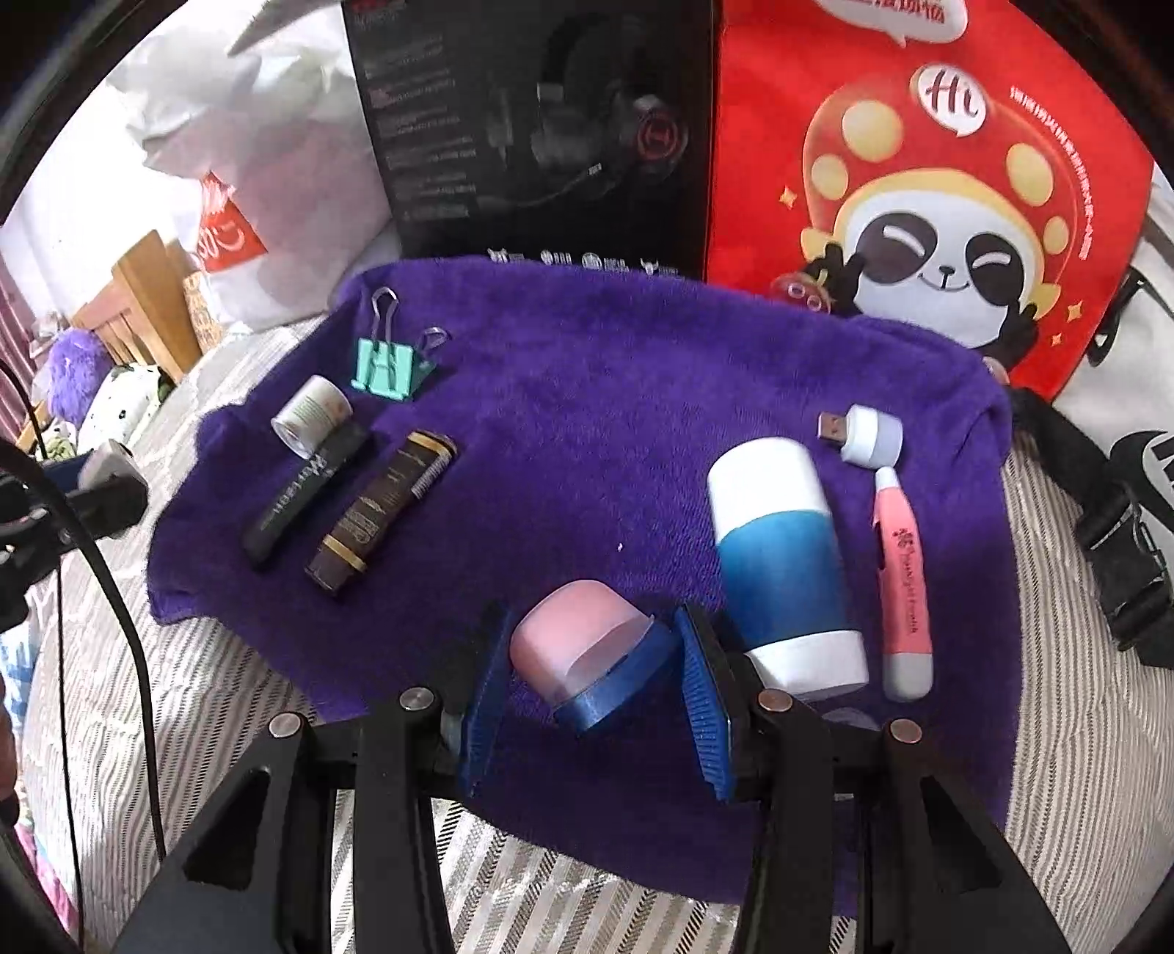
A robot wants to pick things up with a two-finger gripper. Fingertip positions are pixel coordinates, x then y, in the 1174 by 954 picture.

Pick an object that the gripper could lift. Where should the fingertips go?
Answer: [[354, 494], [420, 534]]

